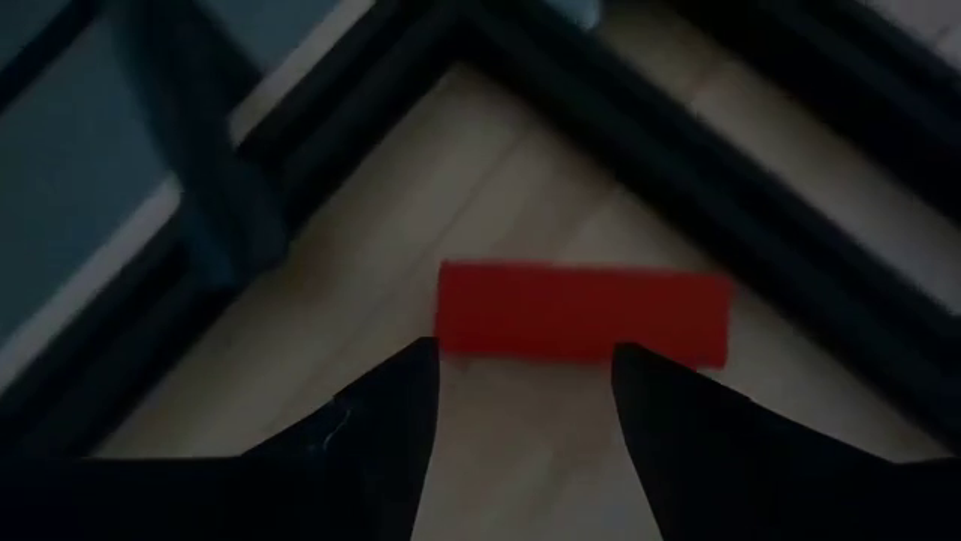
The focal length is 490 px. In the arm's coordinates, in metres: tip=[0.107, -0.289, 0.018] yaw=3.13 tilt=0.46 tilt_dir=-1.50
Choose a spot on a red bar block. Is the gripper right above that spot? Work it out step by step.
Red bar block: pixel (583, 313)
Going straight down, the gripper lands at: (529, 352)
Offset right in the picture: about 0.015 m
Offset up in the picture: about 0.009 m
Picture right, in the arm's axes = (cos(yaw), sin(yaw)) = (cos(3.13), sin(3.13)) = (-1.000, 0.012)
Picture up, in the arm's axes = (-sin(yaw), cos(yaw)) = (-0.012, -1.000)
Move = offset right * picture right + offset up * picture up = 0.015 * (-1.000, 0.012) + 0.009 * (-0.012, -1.000) = (-0.015, -0.009) m
Goal = tip + move = (0.107, -0.289) + (-0.015, -0.009) = (0.092, -0.298) m
Length of the move = sqrt((-0.015)^2 + (-0.009)^2) = 0.017 m
Lined up (within 0.02 m)? 0.017 < 0.02, so yes
